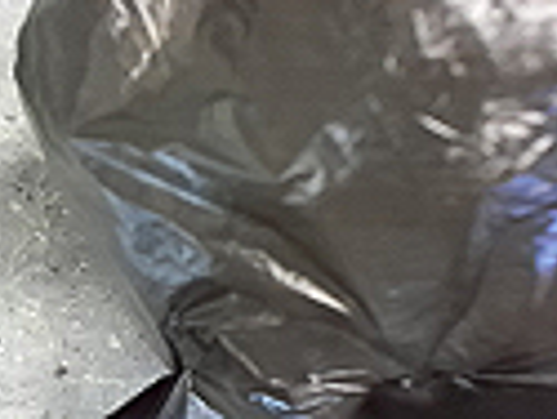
Depth to the spot at (69,265), please. [millimeters]
179 millimeters.

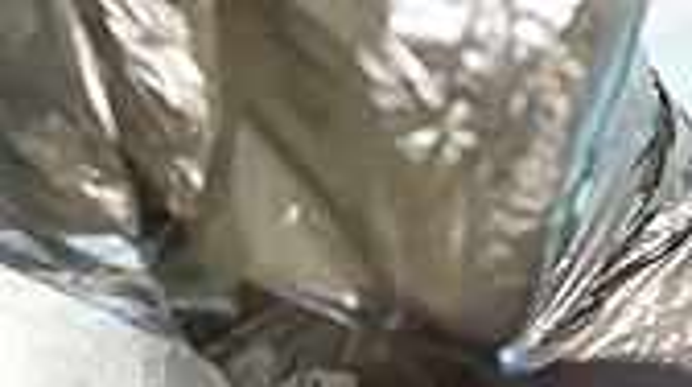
Depth to the spot at (51,319), please. [millimeters]
422 millimeters.

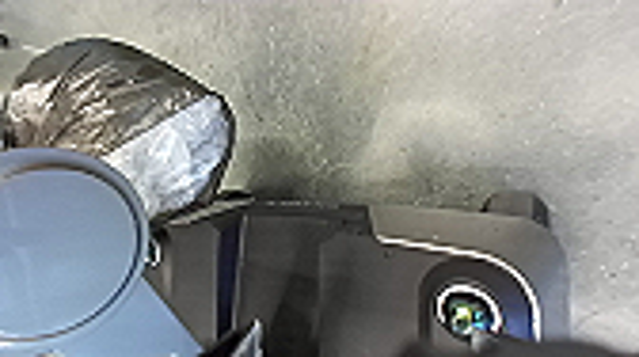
Depth to the spot at (564,199), please. [millimeters]
490 millimeters.

